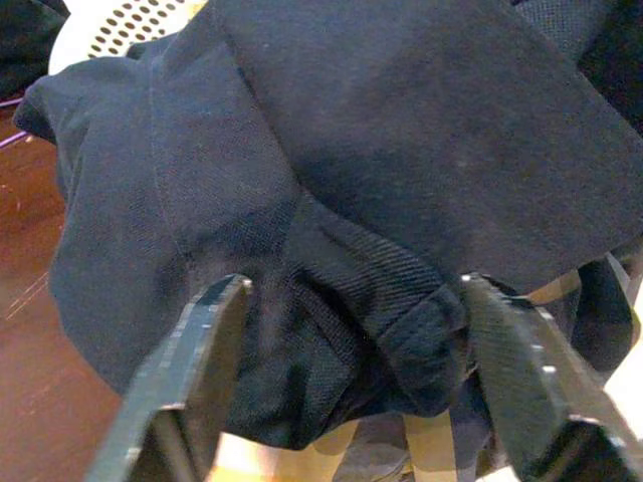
Is the surface at [492, 410] or is the surface at [415, 16] the farther one from the camera? Answer in a sentence.
The surface at [415, 16] is more distant.
Is the surface at [421, 309] or is the surface at [196, 267] the farther one from the camera? Answer in a sentence.
The surface at [196, 267] is more distant.
Is the surface at [514, 435] or is the surface at [441, 385] the farther one from the camera? Answer in a sentence.
The surface at [441, 385] is more distant.
What's the length of the vector from the surface at [421, 309] to the surface at [415, 16], in meters? No need to be exact. Answer in a sentence.
The distance is about 0.08 m.
